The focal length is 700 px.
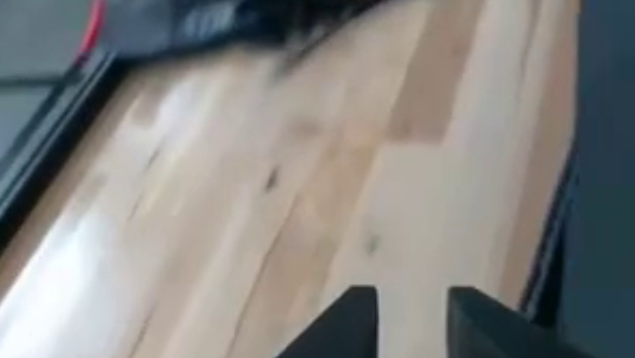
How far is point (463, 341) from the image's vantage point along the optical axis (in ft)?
0.297

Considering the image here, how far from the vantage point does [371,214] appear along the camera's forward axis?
44.3 centimetres

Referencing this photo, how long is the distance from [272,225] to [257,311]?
67 millimetres

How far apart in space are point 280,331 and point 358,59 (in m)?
0.243

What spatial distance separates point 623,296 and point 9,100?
2808 mm

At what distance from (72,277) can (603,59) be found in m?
0.391

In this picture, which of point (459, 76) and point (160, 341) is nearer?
point (160, 341)

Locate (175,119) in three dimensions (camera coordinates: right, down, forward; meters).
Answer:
(-0.117, -0.049, 0.586)

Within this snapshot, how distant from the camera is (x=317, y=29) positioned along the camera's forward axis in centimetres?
59.8

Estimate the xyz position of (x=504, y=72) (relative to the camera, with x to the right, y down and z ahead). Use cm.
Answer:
(13.2, -7.5, 49.0)

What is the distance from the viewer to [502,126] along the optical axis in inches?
17.95

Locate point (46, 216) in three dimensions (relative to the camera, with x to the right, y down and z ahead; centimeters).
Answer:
(-21.3, 3.0, 55.6)

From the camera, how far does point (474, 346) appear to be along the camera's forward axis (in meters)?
0.086

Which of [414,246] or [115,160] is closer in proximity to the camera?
[414,246]

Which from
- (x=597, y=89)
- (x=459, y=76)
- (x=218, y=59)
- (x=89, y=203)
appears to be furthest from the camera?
(x=218, y=59)

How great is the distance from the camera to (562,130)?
0.436 metres

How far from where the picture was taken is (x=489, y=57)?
50.6 centimetres

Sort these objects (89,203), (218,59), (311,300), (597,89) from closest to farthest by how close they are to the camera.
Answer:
(597,89)
(311,300)
(89,203)
(218,59)

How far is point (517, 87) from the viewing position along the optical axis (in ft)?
1.562

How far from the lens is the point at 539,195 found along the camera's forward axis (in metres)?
0.409

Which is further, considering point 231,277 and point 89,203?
point 89,203

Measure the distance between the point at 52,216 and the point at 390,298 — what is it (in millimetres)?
298

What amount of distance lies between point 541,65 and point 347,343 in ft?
1.439
